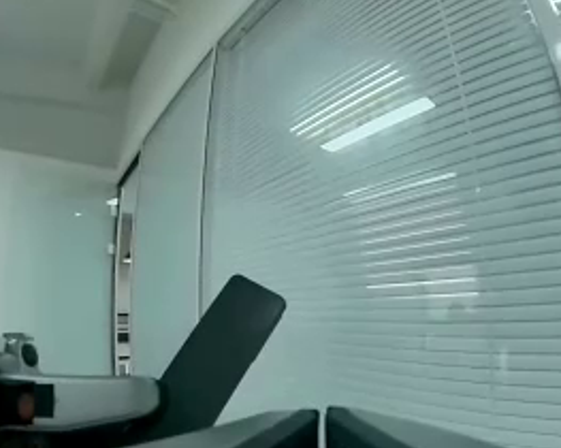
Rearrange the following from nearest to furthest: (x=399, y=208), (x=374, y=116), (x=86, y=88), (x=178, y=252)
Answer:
(x=399, y=208)
(x=374, y=116)
(x=178, y=252)
(x=86, y=88)

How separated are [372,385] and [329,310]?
17.4cm

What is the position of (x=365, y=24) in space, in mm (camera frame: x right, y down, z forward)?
(181, -464, 672)

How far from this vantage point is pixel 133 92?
2860mm

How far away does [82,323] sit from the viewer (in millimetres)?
2522

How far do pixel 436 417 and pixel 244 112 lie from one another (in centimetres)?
99.0

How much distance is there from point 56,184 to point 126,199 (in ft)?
2.06

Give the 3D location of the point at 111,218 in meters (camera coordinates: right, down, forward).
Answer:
(-1.518, -0.068, 2.823)

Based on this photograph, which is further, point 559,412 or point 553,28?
point 553,28

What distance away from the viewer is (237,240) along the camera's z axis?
955 millimetres

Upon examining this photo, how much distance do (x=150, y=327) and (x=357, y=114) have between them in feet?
4.61

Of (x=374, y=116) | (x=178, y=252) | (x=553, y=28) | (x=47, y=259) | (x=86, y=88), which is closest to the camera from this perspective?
(x=553, y=28)

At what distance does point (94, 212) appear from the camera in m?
2.74

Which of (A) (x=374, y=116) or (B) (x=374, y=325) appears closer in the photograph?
(B) (x=374, y=325)

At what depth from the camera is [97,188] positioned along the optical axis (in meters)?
2.78

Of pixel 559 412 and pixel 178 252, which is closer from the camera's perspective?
pixel 559 412

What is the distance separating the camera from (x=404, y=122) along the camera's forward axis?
553 millimetres

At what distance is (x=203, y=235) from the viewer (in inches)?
44.17

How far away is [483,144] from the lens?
0.43 metres

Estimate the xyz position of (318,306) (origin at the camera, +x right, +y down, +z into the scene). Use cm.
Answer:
(7.9, 17.4, 66.1)

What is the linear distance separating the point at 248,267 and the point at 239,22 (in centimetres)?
95.7

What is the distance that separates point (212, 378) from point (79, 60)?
142.26 inches

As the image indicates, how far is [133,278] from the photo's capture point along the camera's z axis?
1.88 metres
